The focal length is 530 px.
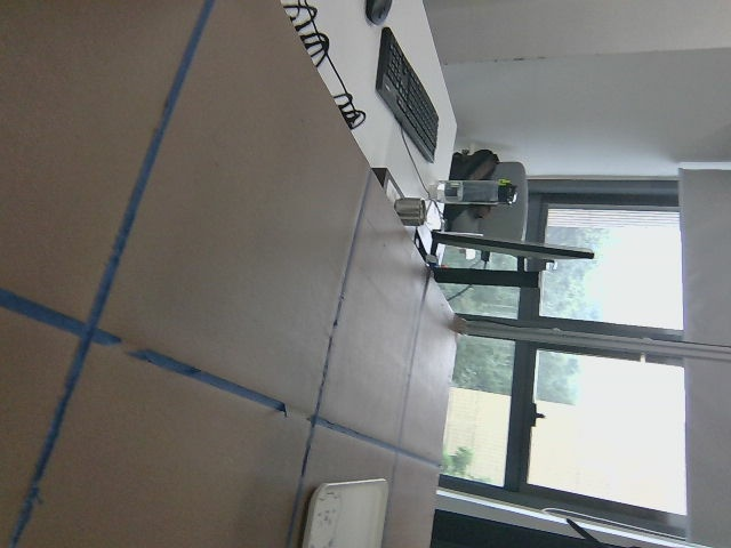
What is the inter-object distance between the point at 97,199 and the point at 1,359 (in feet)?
0.428

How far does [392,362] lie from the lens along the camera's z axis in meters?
1.135

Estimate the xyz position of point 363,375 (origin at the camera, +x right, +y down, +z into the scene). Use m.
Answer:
(-0.004, 0.185, 1.001)

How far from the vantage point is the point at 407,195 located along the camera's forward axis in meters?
1.258

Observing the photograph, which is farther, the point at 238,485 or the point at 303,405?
the point at 303,405

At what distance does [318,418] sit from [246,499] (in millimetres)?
197

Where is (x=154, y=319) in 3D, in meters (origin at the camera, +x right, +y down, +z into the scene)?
(-0.186, 0.037, 0.469)

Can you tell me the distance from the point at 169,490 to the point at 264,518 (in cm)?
22.9

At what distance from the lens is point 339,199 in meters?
0.851

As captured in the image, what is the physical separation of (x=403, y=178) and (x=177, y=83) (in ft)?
2.594

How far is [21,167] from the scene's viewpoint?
33.8 cm

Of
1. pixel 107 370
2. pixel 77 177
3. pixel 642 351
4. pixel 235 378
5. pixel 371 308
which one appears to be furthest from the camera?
pixel 642 351

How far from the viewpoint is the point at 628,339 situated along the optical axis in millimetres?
1340

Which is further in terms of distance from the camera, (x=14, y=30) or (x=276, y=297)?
(x=276, y=297)

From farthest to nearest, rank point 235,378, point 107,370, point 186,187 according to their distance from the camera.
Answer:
point 235,378, point 186,187, point 107,370

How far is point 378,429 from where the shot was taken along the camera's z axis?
1076mm

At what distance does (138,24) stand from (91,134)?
0.103m

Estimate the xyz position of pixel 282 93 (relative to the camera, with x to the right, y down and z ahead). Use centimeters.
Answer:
(-10.1, -22.4, 64.5)

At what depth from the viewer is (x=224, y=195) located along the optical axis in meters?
0.552

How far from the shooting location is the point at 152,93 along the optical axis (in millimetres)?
440

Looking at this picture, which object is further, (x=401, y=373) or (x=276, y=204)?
(x=401, y=373)

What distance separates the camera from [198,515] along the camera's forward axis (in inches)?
22.01

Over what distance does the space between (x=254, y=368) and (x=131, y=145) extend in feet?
1.019
